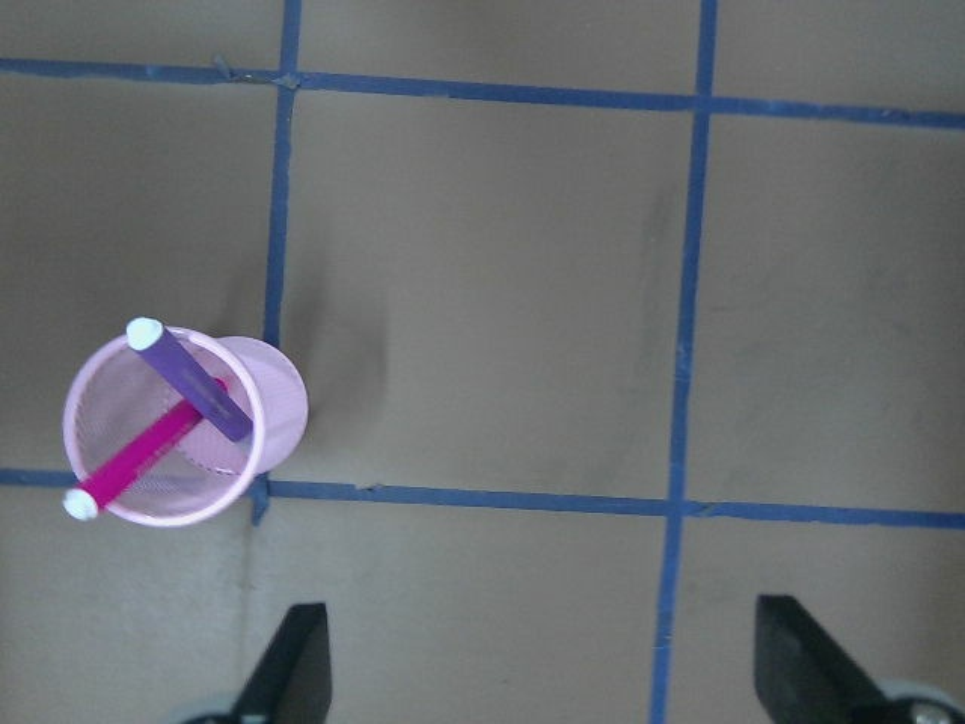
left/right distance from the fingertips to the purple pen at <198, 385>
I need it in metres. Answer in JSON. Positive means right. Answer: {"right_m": -0.145}
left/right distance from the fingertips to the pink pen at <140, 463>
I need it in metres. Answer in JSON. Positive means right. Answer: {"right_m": -0.170}
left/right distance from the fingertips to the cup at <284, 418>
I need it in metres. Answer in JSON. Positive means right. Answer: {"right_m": -0.116}
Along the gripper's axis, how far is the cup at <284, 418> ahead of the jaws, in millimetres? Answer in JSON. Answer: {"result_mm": 196}
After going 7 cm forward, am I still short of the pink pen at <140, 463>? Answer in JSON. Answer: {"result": true}
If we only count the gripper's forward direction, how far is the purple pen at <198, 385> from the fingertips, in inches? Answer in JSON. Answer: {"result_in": 6.5}
